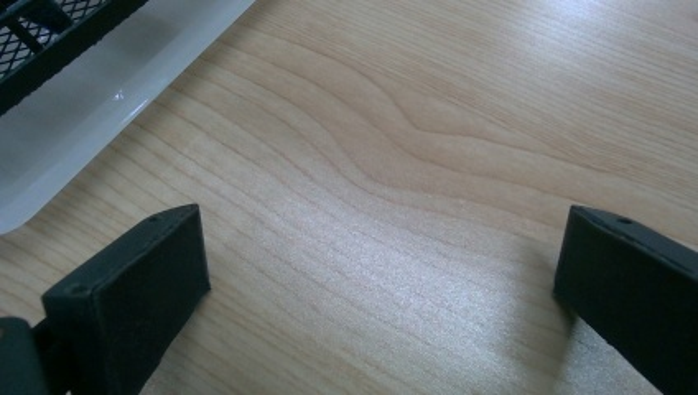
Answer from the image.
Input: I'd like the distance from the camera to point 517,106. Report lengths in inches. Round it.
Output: 6 in
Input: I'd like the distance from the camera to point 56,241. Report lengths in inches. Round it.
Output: 5 in
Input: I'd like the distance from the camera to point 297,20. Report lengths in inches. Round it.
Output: 6 in
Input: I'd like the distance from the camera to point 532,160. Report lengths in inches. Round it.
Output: 5 in
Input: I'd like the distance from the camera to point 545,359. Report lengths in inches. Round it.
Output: 4 in
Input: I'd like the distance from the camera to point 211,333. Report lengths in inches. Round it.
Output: 5 in
